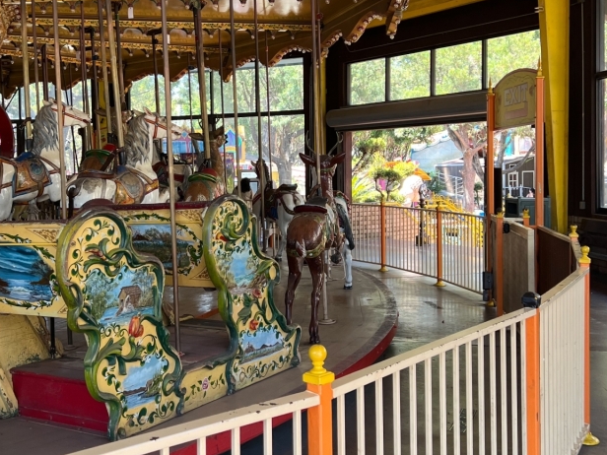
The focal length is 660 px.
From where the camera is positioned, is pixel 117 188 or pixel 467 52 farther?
pixel 467 52

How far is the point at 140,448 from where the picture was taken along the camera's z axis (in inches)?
53.4

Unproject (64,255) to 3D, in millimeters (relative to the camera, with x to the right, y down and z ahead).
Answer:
(-1070, 127, 2885)

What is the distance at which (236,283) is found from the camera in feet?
13.1

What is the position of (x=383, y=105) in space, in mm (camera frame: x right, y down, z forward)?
(1439, -2209, 11992)

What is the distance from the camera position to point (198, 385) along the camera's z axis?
12.0 ft

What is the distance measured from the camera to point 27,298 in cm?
340

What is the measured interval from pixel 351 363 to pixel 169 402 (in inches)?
63.4

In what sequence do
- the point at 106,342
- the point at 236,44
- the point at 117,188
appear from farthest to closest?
the point at 236,44
the point at 117,188
the point at 106,342

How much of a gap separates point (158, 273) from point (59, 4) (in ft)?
18.6

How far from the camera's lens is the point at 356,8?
792 cm

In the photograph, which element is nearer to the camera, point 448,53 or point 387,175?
point 448,53

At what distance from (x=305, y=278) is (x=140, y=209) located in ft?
15.7

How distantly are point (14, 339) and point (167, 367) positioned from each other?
1110 mm

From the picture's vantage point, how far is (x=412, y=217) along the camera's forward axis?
33.6 feet

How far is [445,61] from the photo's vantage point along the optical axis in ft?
39.7

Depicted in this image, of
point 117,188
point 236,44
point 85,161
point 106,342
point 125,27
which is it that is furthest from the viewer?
point 236,44

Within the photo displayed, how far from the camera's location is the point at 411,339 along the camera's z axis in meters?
6.22

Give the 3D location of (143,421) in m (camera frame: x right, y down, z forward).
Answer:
(-0.79, 0.95, 3.27)

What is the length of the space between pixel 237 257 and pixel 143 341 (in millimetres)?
903

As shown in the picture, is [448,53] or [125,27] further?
[448,53]

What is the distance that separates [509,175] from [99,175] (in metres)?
10.6

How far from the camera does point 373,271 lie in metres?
10.1
